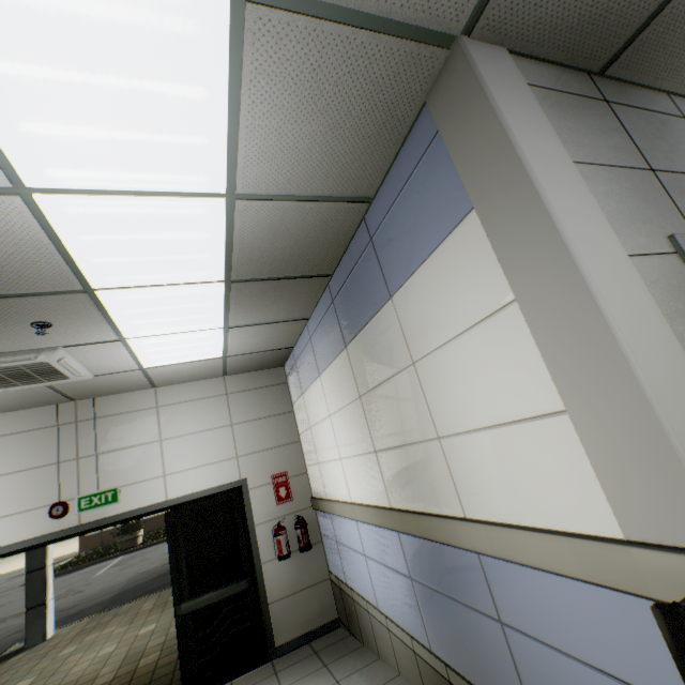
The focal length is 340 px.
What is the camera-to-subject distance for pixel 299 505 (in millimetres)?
5254

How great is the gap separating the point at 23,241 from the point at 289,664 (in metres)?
5.15

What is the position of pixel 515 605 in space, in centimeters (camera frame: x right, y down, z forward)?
(89, 135, 176)

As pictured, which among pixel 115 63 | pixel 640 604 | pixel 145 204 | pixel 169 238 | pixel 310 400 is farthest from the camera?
pixel 310 400

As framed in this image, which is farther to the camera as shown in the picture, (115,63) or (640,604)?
(115,63)

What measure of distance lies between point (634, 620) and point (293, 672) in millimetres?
4167

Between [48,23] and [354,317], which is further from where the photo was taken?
[354,317]

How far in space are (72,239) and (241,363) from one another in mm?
3240

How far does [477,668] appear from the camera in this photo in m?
2.12

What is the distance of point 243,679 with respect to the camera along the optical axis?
4.18 meters

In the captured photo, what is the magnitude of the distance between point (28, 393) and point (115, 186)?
12.2ft

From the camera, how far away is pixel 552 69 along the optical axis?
182 centimetres

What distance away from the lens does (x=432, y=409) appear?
2176mm

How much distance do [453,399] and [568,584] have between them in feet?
3.06

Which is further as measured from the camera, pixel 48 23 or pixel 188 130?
pixel 188 130

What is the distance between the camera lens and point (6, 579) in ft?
77.9

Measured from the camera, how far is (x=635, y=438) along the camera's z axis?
1.13 metres

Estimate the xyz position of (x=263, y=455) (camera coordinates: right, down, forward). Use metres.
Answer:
(-1.23, 1.77, 5.36)

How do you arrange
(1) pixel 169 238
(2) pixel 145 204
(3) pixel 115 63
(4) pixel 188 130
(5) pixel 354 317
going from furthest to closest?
(5) pixel 354 317 → (1) pixel 169 238 → (2) pixel 145 204 → (4) pixel 188 130 → (3) pixel 115 63

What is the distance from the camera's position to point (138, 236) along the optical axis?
7.20 ft

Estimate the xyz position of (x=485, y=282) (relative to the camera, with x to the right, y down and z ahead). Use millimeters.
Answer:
(689, -291, 1650)

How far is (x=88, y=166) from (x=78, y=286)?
3.82ft

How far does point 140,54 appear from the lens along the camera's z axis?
132cm
